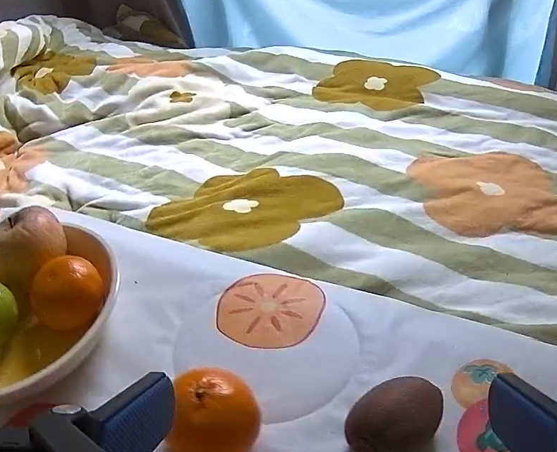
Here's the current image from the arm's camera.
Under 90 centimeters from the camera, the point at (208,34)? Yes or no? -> no
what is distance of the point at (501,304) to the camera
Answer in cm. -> around 63.4 centimeters
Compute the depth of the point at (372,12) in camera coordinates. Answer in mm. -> around 1513 millimeters
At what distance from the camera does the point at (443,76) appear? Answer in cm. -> around 118.4 centimeters
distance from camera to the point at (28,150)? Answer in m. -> around 1.090 meters
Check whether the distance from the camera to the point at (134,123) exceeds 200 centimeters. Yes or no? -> no
